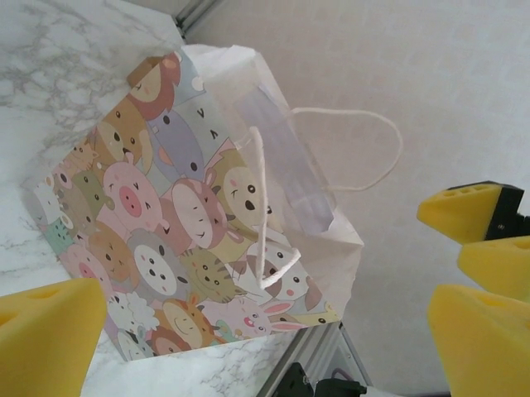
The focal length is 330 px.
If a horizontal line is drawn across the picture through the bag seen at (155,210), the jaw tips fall below it.
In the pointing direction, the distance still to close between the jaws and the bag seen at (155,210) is 143 millimetres.
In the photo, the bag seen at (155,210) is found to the left of the gripper.
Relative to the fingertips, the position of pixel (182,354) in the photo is lower.
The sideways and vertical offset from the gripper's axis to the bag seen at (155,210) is 87 millimetres to the left and 59 millimetres down.
